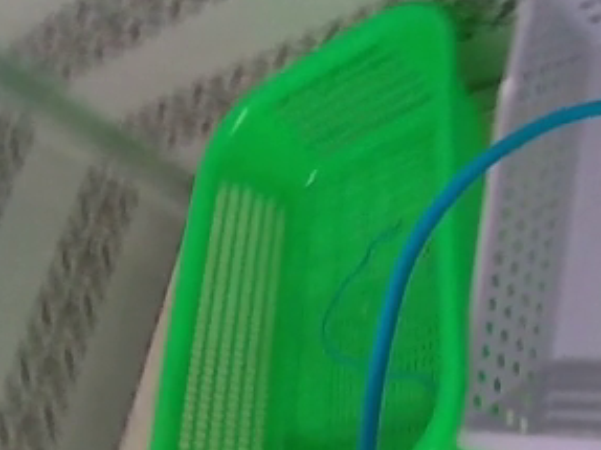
which nearer the surface at 112,264 vs the surface at 283,331:
The surface at 283,331
the surface at 277,9 range from camera:
671 millimetres
depth reading for the surface at 61,291:
855 millimetres
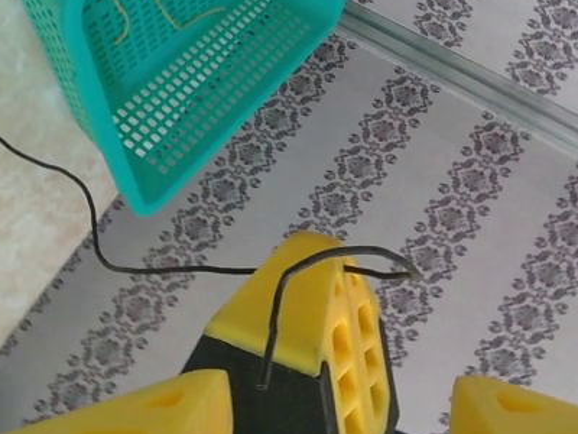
which nearer the surface at 117,47 vs the surface at 187,291:
The surface at 117,47
the surface at 564,230 range from camera:
673 millimetres
depth reading for the surface at 505,96:
712 millimetres
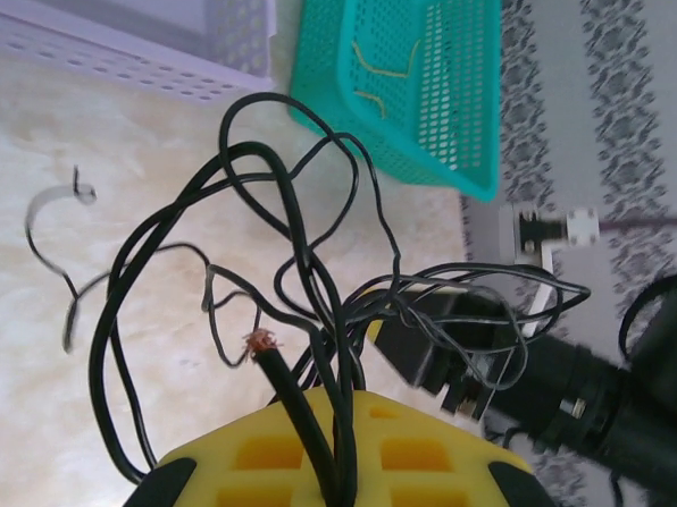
which nearer the surface at 250,272 vs the surface at 423,43:
The surface at 250,272
the surface at 543,52 range from camera:
642 millimetres
depth reading for the surface at 536,67:
650 millimetres
